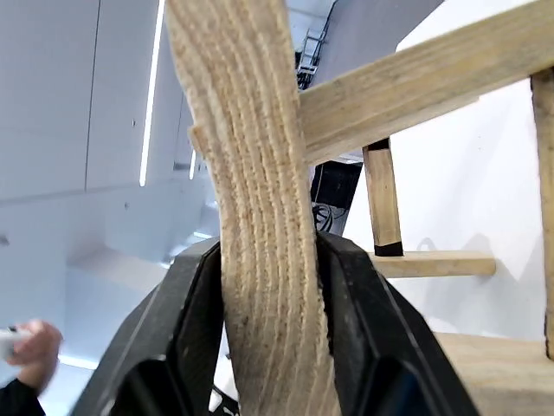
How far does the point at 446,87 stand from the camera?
88 mm

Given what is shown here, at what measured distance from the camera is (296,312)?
7.2 centimetres

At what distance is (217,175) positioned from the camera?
2.94 inches

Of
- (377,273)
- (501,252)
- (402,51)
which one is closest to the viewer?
(377,273)

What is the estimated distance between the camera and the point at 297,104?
7.5 centimetres

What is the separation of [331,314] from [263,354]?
2.2cm

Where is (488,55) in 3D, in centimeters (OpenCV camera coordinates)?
(7.2, -5.7, 8.7)

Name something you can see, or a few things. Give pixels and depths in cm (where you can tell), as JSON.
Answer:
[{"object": "end grain", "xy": [260, 217], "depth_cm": 7.5}, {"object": "leg", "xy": [381, 200]}, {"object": "crossbar", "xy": [415, 77], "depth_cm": 8.7}]

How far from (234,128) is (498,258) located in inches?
12.70

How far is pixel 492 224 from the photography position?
0.291 meters

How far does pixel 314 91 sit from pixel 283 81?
0.013 meters

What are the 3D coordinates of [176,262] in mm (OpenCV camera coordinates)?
(-27, 10, 72)

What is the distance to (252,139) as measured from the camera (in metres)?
0.075

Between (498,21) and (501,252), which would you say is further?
(501,252)

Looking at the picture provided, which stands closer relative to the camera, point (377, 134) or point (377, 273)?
point (377, 273)

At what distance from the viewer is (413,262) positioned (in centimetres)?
24.2

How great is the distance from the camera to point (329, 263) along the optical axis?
7.3 centimetres
